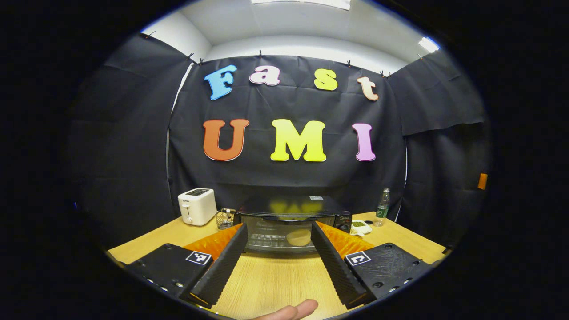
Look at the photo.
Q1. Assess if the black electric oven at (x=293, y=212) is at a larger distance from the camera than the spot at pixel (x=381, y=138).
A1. No

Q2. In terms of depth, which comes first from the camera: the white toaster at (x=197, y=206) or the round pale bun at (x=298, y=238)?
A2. The round pale bun

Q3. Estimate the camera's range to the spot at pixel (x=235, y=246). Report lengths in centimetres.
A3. About 10.3cm

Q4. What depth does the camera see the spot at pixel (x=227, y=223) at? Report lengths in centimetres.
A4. About 54.3cm

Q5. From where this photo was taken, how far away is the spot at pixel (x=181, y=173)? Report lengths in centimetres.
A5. About 81.9cm

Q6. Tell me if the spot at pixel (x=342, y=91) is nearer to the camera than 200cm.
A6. Yes

